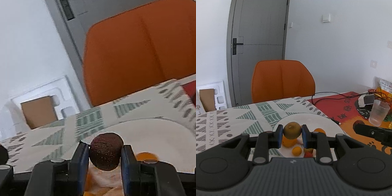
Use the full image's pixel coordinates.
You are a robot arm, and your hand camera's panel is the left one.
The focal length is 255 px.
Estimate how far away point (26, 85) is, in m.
1.79
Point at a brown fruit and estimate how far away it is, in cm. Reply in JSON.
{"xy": [105, 151], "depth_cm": 13.0}
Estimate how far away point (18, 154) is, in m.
0.50
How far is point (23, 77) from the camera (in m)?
1.77
